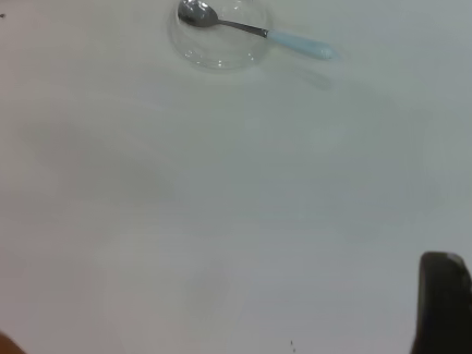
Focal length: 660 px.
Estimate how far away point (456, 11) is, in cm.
59.3
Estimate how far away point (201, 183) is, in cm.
48.6
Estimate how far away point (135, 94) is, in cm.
51.5
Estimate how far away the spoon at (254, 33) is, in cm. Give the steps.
Actual size ≈ 13.4 cm
Opposite edges: (178, 7), (329, 59)
Apparent size = √((329 − 178)² + (59 − 7)²) = 160 px
Depth = focal length × actual size / apparent size = 660 × 13.4 / 160 = 55.3 cm
